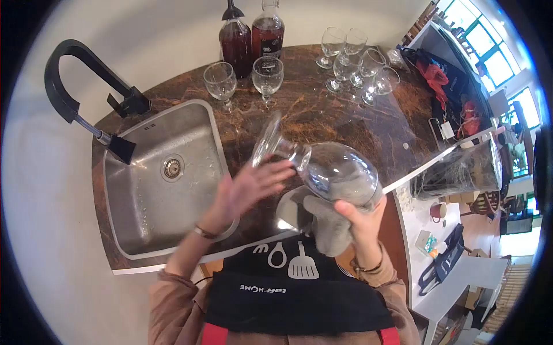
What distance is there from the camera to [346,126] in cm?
51.0

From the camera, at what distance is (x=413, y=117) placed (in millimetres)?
548

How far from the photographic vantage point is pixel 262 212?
0.441 m

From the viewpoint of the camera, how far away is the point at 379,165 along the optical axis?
1.623ft

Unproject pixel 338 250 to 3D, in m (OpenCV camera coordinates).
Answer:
(0.100, 0.125, 0.248)

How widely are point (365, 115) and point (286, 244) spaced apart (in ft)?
1.568

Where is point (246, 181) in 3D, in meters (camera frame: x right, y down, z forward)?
(-0.045, 0.017, 0.276)

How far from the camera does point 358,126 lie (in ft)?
1.686

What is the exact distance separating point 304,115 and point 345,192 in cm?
36.2

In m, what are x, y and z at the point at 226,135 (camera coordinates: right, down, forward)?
(-0.136, -0.098, 0.475)

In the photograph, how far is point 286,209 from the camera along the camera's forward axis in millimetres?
426

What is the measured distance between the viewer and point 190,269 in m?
0.278

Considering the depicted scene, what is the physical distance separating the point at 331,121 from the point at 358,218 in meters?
0.375

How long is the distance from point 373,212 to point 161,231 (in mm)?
670

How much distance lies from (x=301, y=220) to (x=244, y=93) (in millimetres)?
405

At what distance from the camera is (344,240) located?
0.240 meters

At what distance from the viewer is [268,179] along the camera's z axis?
29.8 cm
